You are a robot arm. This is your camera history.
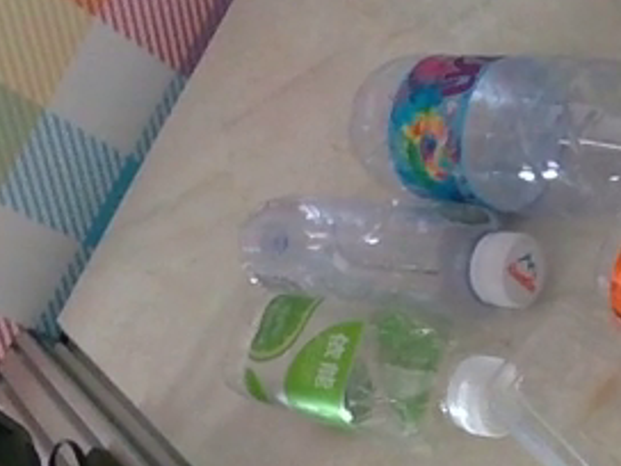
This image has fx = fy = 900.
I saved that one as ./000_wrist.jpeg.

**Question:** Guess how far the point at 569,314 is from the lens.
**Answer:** ~15.4 inches

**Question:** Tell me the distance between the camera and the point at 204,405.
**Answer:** ~21.8 inches

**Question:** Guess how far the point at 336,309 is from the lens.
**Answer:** ~16.6 inches

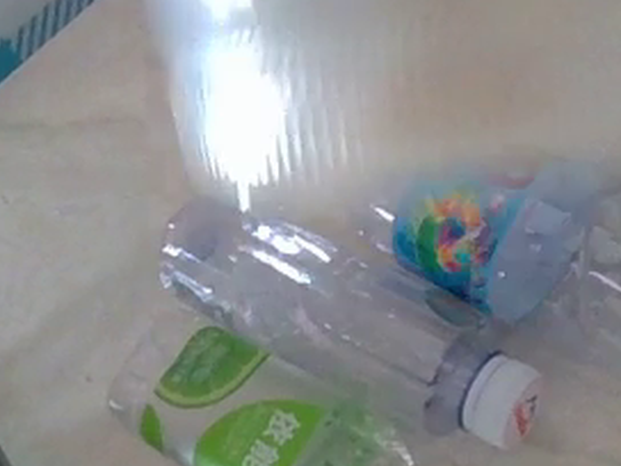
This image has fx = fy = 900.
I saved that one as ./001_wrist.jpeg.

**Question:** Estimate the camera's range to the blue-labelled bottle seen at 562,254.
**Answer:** ~12.9 inches

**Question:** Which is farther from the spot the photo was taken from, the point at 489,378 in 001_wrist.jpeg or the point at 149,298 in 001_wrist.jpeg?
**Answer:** the point at 149,298 in 001_wrist.jpeg

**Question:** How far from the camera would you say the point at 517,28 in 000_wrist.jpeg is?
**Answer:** ~19.4 inches

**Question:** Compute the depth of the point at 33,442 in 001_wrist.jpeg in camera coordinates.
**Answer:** ~17.3 inches

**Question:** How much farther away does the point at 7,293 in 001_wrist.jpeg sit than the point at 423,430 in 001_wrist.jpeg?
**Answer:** ~6.3 inches

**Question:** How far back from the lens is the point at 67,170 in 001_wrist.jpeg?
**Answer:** ~21.3 inches

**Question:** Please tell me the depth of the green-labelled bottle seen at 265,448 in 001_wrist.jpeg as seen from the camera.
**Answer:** ~12.9 inches

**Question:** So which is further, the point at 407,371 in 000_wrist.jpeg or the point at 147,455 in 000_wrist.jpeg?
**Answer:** the point at 147,455 in 000_wrist.jpeg

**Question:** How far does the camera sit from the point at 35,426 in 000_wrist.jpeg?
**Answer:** ~27.3 inches

